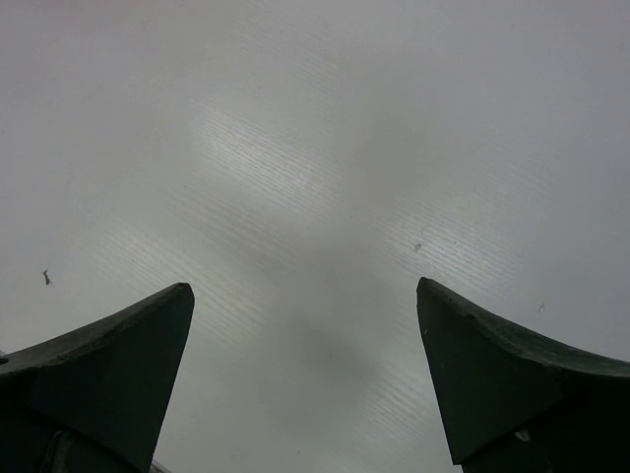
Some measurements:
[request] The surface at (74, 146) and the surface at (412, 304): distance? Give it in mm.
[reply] 291 mm
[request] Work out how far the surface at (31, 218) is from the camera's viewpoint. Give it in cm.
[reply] 31.3 cm
